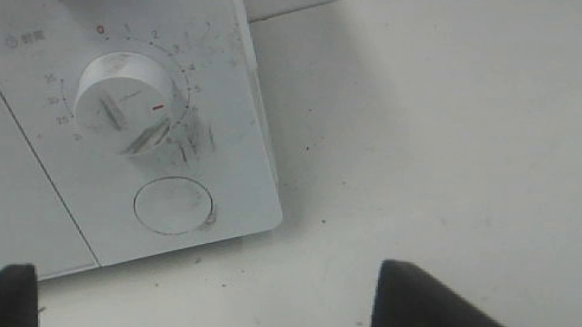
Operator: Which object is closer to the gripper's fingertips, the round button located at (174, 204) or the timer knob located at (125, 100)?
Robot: The timer knob
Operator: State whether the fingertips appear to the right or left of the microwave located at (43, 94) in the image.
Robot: Right
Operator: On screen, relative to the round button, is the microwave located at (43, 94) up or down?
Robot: Up
